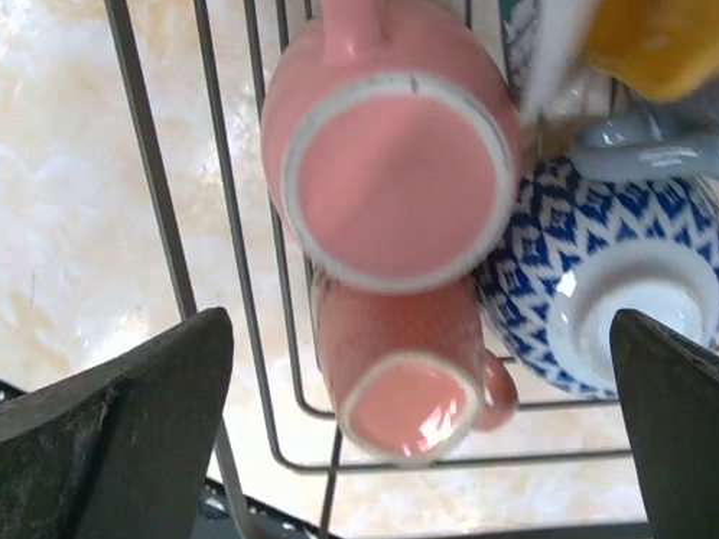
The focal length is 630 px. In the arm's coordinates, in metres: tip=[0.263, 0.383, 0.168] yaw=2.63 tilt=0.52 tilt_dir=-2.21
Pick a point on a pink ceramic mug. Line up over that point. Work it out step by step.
Pink ceramic mug: at (390, 126)
Where the gripper would land: (419, 287)
Error right in the picture ≈ -0.007 m
Error up in the picture ≈ 0.043 m
Picture right, in the arm's axes = (cos(yaw), sin(yaw)) = (cos(2.63), sin(2.63)) = (-0.872, 0.490)
Picture up, in the arm's axes = (-sin(yaw), cos(yaw)) = (-0.490, -0.872)
Move = error right * picture right + error up * picture up = -0.007 * (-0.872, 0.490) + 0.043 * (-0.490, -0.872) = (-0.015, -0.041) m
Goal = tip + move = (0.263, 0.383) + (-0.015, -0.041) = (0.248, 0.342) m
Distance to move = sqrt((-0.015)^2 + (-0.041)^2) = 0.044 m
Lined up before the move (within 0.02 m)? 0.044 >= 0.02, so no
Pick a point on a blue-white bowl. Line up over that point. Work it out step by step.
Blue-white bowl: at (615, 246)
Where the gripper would land: (419, 287)
Error right in the picture ≈ 0.076 m
Error up in the picture ≈ -0.015 m, after correcting for the viewing angle (in raw pixels, the point is above the landing spot)
Picture right, in the arm's axes = (cos(yaw), sin(yaw)) = (cos(2.63), sin(2.63)) = (-0.872, 0.490)
Picture up, in the arm's axes = (-sin(yaw), cos(yaw)) = (-0.490, -0.872)
Move = error right * picture right + error up * picture up = 0.076 * (-0.872, 0.490) + (-0.015) * (-0.490, -0.872) = (-0.059, 0.050) m
Goal = tip + move = (0.263, 0.383) + (-0.059, 0.050) = (0.204, 0.433) m
Distance to move = sqrt((-0.059)^2 + 0.050^2) = 0.077 m
Lined up before the move (within 0.02 m)? 0.077 >= 0.02, so no
